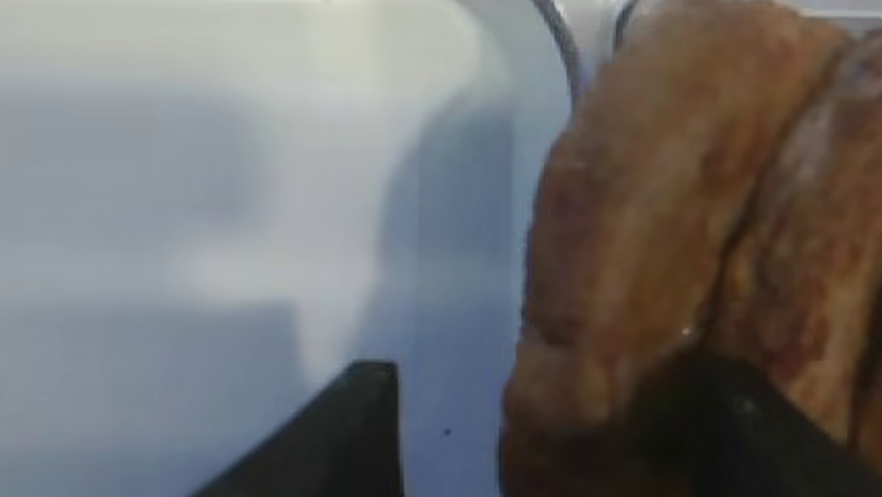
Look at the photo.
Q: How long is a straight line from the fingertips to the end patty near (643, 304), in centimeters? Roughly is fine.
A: 2
